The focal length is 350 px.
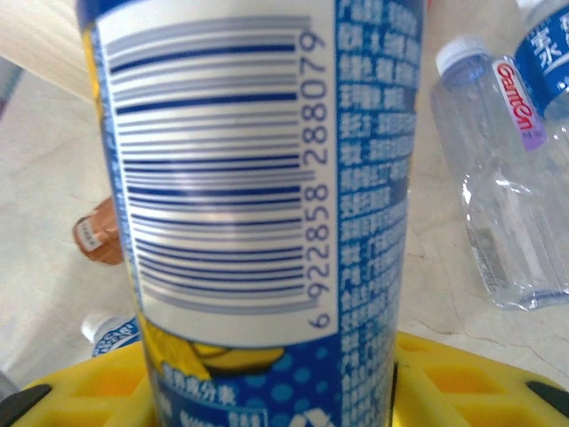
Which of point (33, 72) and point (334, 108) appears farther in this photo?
point (33, 72)

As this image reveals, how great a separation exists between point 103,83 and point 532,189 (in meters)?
0.228

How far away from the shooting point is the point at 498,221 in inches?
8.14

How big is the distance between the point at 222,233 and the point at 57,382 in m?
0.046

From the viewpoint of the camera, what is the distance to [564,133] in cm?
21.8

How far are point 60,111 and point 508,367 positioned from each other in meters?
0.559

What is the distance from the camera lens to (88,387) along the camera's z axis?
0.064 meters

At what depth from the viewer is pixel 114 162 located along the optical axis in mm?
54

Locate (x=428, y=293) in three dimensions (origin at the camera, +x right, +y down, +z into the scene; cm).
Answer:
(10.5, 5.5, 24.6)

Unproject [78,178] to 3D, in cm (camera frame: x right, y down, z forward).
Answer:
(-24.6, -4.4, 42.3)

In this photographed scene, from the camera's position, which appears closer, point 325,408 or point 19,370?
point 325,408

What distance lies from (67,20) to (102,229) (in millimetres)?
169

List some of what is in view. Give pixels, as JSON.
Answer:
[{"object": "clear bottle", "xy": [498, 213]}]

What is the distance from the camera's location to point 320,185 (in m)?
0.049

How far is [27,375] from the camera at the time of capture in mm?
376

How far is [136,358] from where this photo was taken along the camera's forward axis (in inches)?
2.88

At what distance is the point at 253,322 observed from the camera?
1.96 inches
